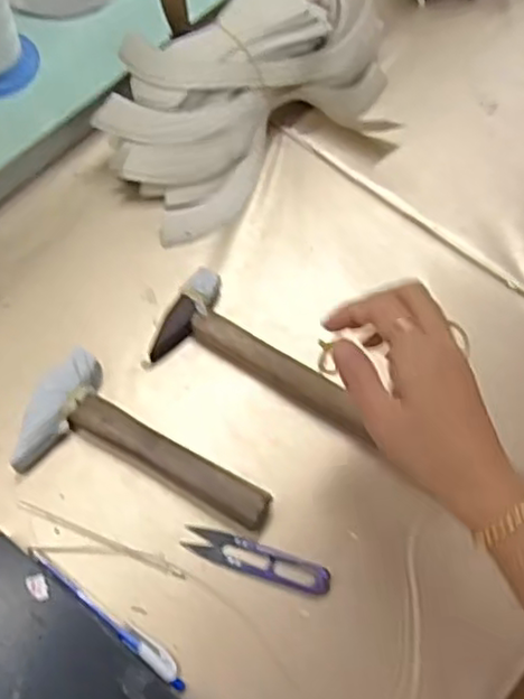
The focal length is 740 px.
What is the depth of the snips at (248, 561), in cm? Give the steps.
Edge pixels: (184, 540), (330, 589)
Real span ≈ 10.5 cm
Apparent span = √((330 - 184)² + (589 - 540)²) = 154 px
Distance from the camera = focal length × real span / apparent span = 740 × 10.5 / 154 = 50.5 cm
